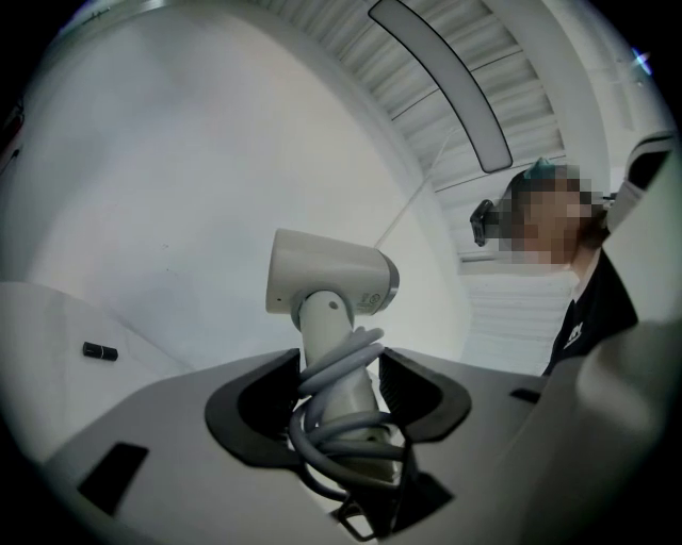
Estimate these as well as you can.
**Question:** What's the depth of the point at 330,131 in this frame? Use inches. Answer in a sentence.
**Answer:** From the lens, the point at 330,131 is about 26.2 inches away.

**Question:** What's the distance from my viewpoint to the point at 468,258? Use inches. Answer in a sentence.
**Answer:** The estimated depth of the point at 468,258 from the camera is 55.1 inches.

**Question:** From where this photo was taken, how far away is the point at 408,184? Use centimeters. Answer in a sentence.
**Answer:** The point at 408,184 lies at roughly 98.3 centimeters from the camera.

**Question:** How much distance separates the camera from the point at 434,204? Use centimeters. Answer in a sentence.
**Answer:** The distance between the lens and the point at 434,204 is 117.5 centimeters.

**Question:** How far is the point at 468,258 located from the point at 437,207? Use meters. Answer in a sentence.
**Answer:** A string stretched from the point at 468,258 to the point at 437,207 would measure 0.667 meters.

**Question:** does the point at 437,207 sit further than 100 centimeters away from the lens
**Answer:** Yes

